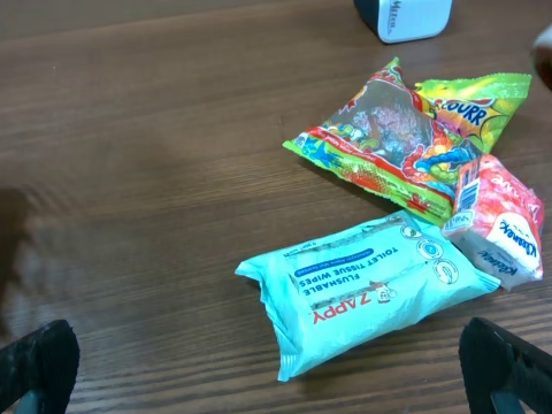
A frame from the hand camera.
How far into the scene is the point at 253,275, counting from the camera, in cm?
Looks like 22.8 centimeters.

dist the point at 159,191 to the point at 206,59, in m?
Close to 0.218 meters.

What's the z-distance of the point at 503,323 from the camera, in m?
0.221 meters or so.

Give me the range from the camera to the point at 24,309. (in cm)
Approximately 24.6 centimeters.

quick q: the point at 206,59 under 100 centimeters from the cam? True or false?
True.

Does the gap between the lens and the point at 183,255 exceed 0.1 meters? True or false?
True.

